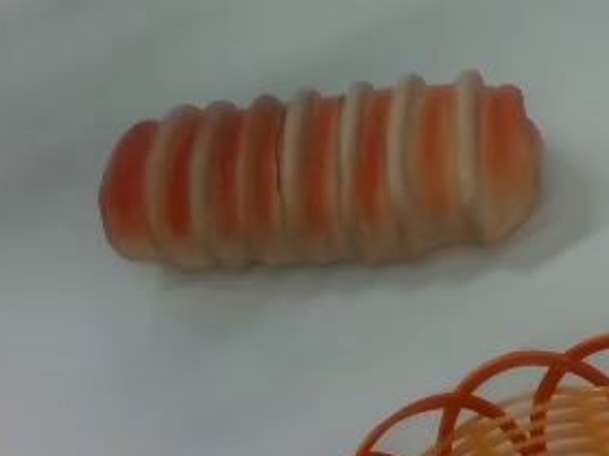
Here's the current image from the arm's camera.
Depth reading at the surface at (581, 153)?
about 42.9 cm
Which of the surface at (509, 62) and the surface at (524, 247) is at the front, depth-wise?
the surface at (524, 247)
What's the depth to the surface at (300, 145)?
about 41.9 cm
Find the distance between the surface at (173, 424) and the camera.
about 40.2 cm
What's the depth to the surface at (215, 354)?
about 41.7 cm
